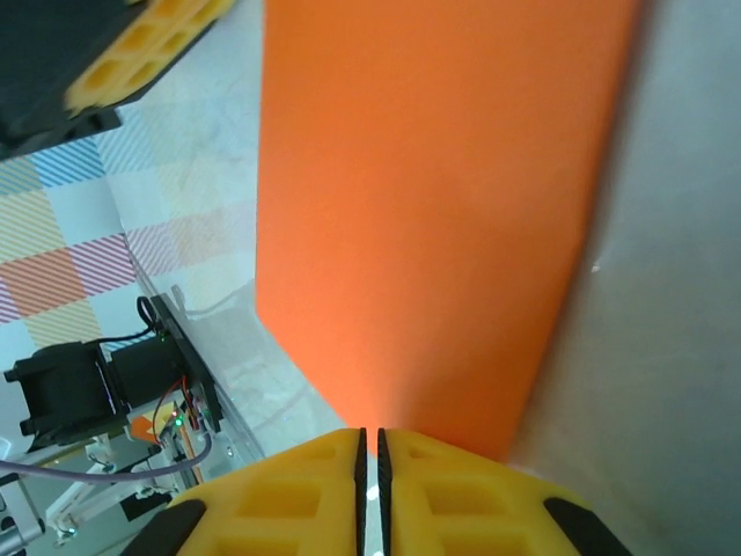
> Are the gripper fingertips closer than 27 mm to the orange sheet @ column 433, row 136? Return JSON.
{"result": false}
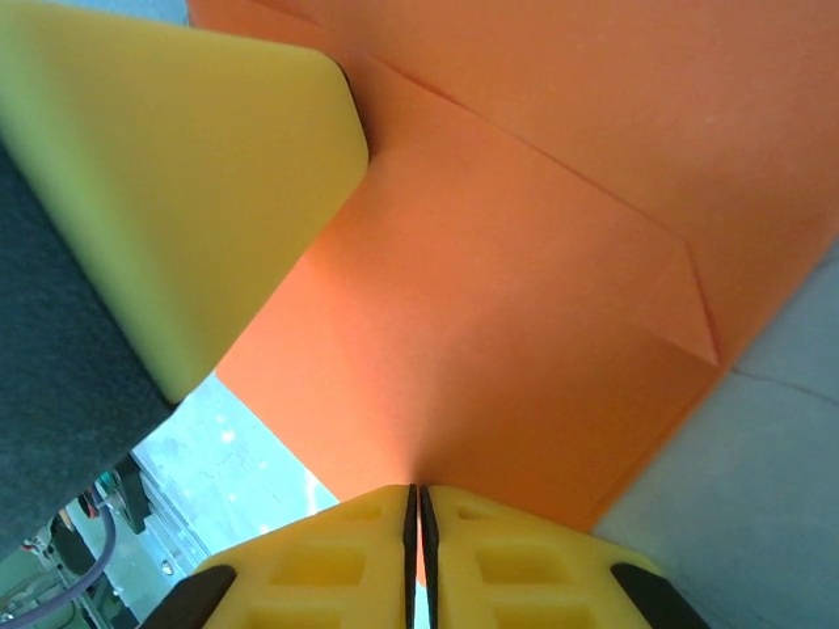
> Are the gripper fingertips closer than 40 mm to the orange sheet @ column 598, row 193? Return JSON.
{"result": false}
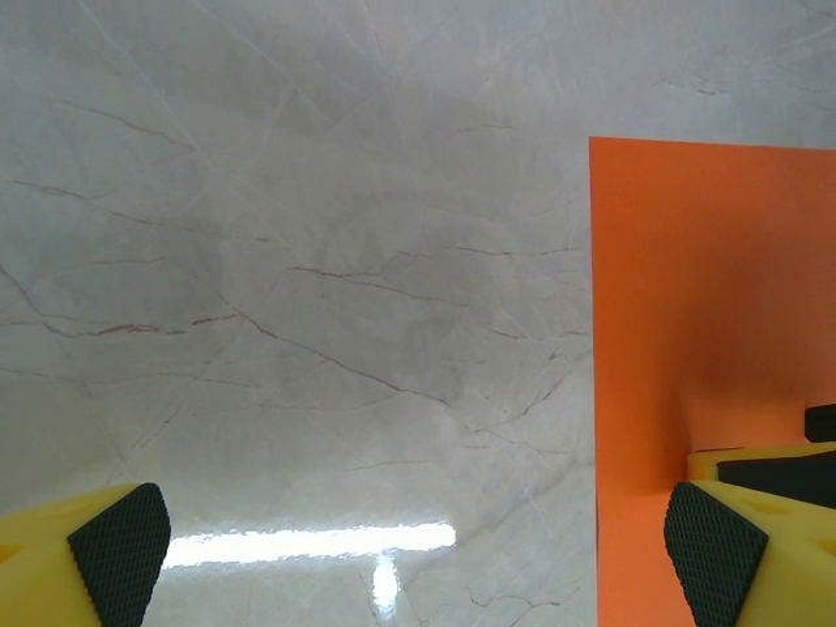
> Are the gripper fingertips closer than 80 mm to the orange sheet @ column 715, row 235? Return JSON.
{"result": false}
